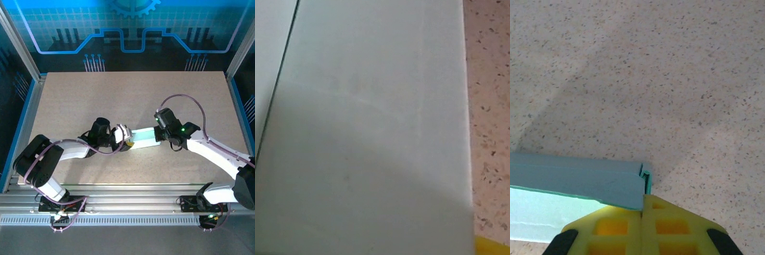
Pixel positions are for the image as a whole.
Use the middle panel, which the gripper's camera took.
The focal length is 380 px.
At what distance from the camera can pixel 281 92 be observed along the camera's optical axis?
0.075m

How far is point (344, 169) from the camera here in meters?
0.070

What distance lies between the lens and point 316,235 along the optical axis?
6.4 cm

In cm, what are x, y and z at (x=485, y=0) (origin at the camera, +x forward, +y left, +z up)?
(24.2, -6.5, 8.1)

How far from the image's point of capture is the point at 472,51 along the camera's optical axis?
0.220 m

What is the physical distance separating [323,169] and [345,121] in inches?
0.42

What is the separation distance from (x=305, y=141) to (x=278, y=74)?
1.7 cm

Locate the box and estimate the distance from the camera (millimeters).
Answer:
(356,124), 74 millimeters

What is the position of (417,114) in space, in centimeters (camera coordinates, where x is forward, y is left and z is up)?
(7.6, -0.7, 0.3)

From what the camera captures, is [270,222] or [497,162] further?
[497,162]

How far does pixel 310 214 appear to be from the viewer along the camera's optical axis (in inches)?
2.57

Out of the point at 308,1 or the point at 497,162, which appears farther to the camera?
the point at 497,162

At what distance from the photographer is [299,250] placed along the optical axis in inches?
2.46

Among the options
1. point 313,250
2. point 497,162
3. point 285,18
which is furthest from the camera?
point 497,162

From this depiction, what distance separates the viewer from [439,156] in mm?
73

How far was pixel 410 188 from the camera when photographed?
0.069 metres

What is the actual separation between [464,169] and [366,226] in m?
0.021
